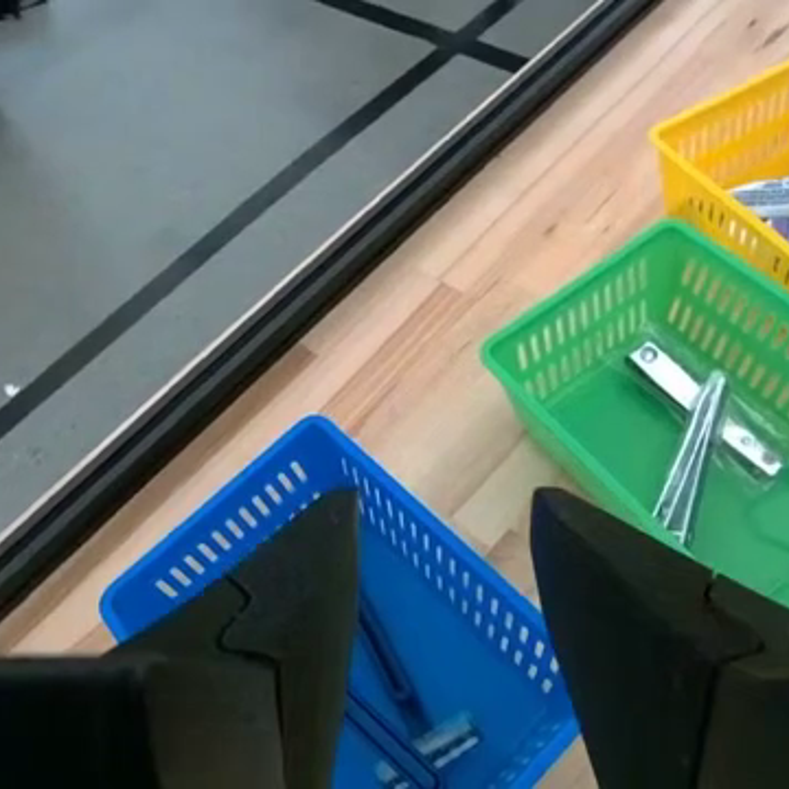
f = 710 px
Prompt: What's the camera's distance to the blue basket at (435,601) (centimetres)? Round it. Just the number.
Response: 30

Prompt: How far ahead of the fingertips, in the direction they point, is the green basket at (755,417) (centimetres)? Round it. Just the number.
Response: 19

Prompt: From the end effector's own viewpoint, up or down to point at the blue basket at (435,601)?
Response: down

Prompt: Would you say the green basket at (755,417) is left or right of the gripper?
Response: right

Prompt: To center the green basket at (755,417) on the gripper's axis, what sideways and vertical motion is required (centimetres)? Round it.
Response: right by 15 / down by 6

